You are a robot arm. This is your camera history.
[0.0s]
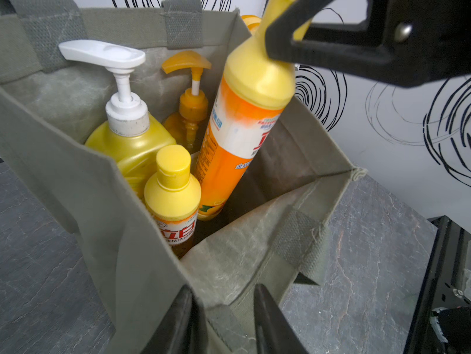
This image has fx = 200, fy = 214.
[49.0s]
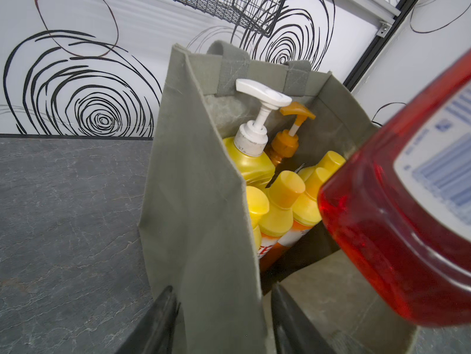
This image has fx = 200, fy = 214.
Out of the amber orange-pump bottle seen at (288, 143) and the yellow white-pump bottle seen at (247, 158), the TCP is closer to the yellow white-pump bottle.
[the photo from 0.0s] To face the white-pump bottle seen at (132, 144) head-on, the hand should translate 8.5 cm left and 3.1 cm up.
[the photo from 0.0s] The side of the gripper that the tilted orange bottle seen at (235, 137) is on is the right.
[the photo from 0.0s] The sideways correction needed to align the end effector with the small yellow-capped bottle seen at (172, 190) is 4.3 cm left.
